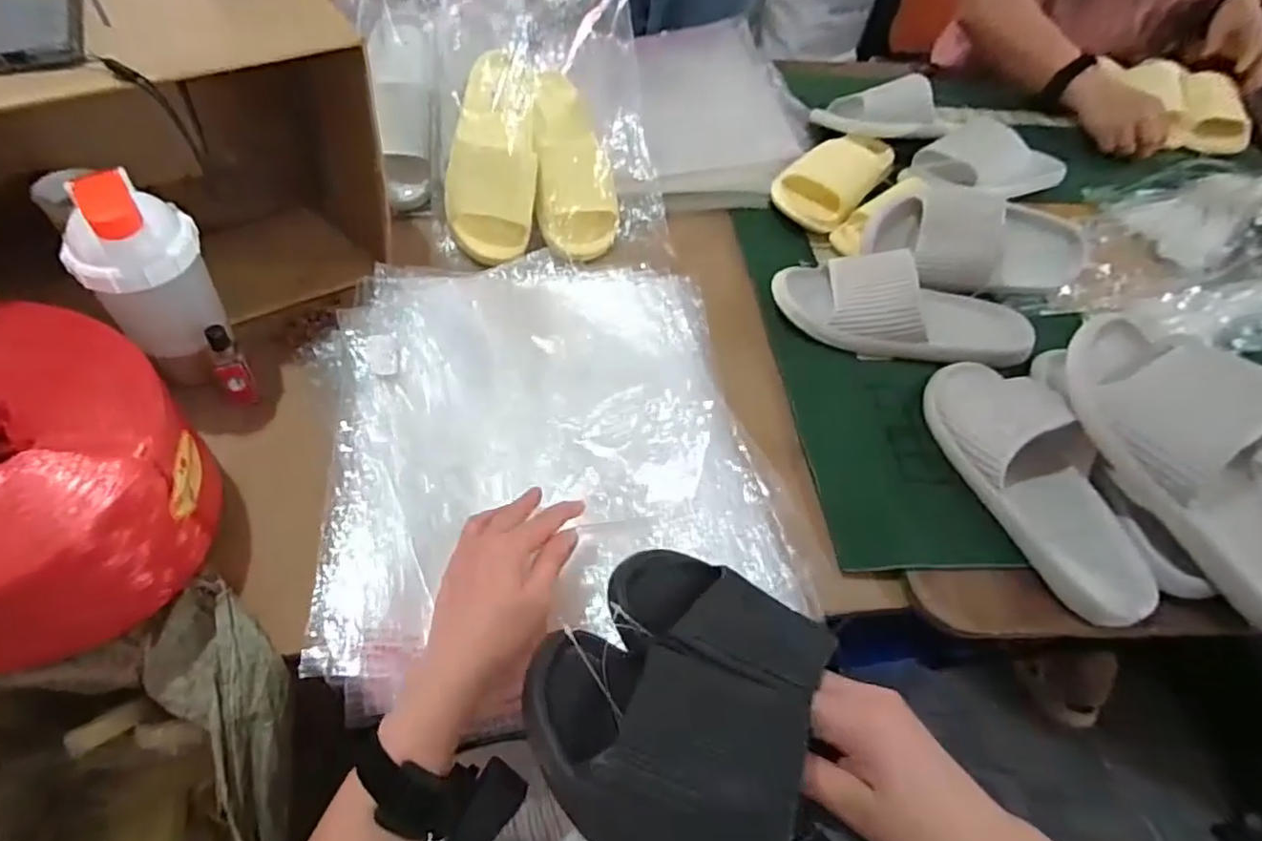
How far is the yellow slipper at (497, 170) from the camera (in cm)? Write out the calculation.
Edges: (498, 49), (483, 266)
Real size parallel to the image plane ≈ 25.6 cm
Size in the image = √((498 − 483)² + (266 − 49)²) = 218 px
Focal length ≈ 630 px
Distance from the camera = focal length × real size ÷ size in the image = 630 × 25.6 ÷ 218 = 74.0 cm
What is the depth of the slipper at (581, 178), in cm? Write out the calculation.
Edges: (567, 78), (573, 262)
Real size parallel to the image plane ≈ 22.7 cm
Size in the image = √((573 − 567)² + (262 − 78)²) = 184 px
Distance from the camera = focal length × real size ÷ size in the image = 630 × 22.7 ÷ 184 = 77.7 cm
